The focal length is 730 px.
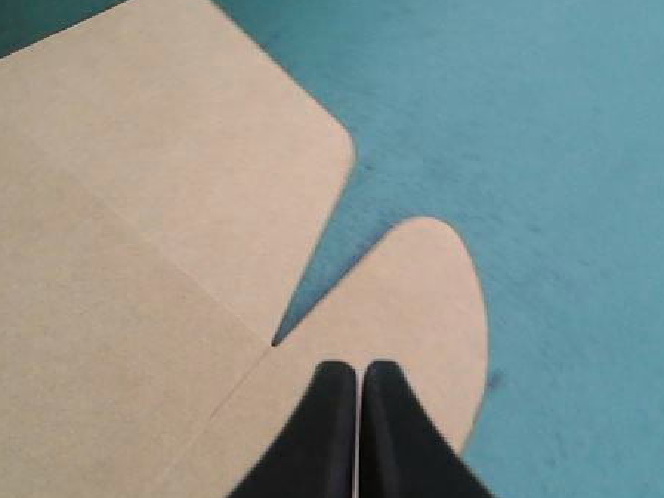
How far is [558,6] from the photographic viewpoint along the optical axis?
1.184 feet

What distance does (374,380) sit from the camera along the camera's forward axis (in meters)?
0.110

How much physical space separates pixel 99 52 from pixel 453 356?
215 millimetres

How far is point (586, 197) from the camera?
355 millimetres

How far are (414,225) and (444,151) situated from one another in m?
0.039

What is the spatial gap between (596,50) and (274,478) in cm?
33.5

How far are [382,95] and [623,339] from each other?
16.5 centimetres

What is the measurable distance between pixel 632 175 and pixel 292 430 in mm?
311

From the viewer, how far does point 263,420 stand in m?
0.330

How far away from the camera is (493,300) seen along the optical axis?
347 millimetres

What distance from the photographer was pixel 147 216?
13.05 inches

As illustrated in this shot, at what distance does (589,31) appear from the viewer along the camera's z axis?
362mm

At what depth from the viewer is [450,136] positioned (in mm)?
351

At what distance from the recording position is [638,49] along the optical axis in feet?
1.193

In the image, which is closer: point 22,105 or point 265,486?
point 265,486

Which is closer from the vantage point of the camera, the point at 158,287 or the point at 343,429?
the point at 343,429

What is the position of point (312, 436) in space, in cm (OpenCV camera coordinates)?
(-0.2, 2.4, 9.3)

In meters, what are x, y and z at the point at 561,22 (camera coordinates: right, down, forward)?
(0.115, -0.113, 0.361)

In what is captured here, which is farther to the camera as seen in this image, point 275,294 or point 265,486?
point 275,294

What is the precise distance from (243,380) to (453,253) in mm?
114

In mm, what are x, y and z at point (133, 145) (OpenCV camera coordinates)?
(-90, -47, 334)
